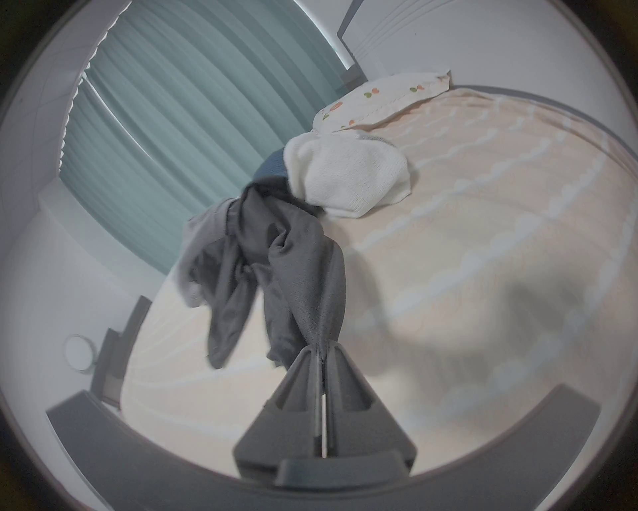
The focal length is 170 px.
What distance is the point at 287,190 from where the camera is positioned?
213 millimetres

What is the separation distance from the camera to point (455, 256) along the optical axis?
10.8cm

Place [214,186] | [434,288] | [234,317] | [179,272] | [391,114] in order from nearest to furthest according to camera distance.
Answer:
1. [434,288]
2. [234,317]
3. [179,272]
4. [391,114]
5. [214,186]

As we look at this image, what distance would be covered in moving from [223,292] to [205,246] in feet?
0.34

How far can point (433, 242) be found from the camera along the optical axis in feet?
0.41

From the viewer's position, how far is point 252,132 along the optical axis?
1103mm

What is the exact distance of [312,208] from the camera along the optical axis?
237 mm

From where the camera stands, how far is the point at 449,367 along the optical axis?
72 mm

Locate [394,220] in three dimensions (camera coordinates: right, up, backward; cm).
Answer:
(7.9, 3.6, -16.6)

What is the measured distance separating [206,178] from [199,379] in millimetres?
1625

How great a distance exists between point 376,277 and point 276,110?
1.43 m

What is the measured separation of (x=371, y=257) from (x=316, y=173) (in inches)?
4.44

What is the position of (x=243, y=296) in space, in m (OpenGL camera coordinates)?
(-0.102, -0.055, -0.220)

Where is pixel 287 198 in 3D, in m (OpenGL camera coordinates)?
(-0.039, 0.074, -0.215)

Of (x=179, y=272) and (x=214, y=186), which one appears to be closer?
(x=179, y=272)

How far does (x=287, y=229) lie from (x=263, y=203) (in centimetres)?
4.8

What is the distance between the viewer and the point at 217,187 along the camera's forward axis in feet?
4.49

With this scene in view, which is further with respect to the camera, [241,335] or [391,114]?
[391,114]

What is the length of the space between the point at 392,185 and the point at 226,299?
26.2 cm

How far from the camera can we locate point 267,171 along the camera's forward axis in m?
0.28

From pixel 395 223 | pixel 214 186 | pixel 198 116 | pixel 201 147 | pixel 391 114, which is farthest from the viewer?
pixel 214 186

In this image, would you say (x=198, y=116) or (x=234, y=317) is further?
(x=198, y=116)

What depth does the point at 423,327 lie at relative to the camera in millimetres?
96
